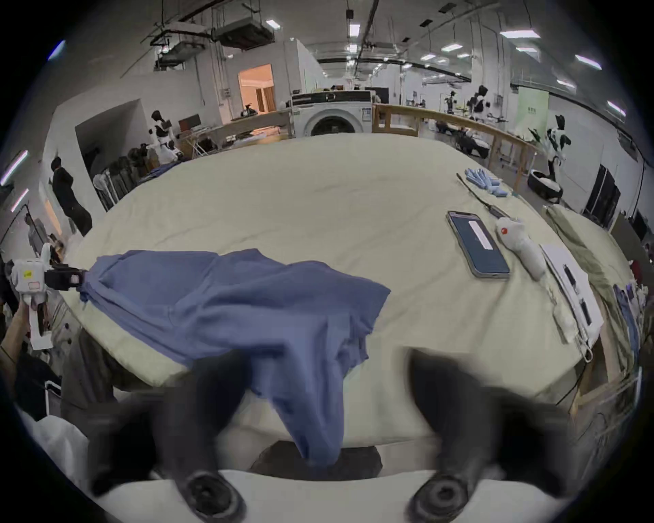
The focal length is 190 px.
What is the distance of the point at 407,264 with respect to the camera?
228mm

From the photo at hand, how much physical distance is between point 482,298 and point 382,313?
13.2 centimetres

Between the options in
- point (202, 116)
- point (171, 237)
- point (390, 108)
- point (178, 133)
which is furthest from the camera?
point (202, 116)

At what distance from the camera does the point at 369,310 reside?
0.587 ft

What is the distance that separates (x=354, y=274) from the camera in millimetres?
223

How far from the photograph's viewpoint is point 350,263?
0.236 m

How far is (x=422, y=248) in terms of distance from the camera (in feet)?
0.805

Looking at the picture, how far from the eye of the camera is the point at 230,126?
3.995 feet

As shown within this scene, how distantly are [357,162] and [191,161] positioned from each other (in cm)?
112.9

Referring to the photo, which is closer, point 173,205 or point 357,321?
point 357,321

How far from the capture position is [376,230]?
27.8 cm

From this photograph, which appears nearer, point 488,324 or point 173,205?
point 488,324

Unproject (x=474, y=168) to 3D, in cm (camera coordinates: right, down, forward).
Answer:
(55.1, -35.0, 53.1)

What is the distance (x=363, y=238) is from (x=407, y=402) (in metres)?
0.207

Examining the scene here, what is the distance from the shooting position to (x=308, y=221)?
0.304m

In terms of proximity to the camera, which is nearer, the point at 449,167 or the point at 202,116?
the point at 449,167

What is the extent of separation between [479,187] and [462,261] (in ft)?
1.241

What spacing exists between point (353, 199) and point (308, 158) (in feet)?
1.081

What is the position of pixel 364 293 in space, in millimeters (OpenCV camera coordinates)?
(37, 31, 184)

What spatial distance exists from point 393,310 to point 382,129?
1.534 meters

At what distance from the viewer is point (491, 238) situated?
245 millimetres

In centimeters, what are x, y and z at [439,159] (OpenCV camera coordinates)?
(40.8, -37.0, 56.2)

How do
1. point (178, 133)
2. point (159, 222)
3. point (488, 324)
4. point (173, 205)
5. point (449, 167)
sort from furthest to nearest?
point (178, 133), point (449, 167), point (173, 205), point (159, 222), point (488, 324)
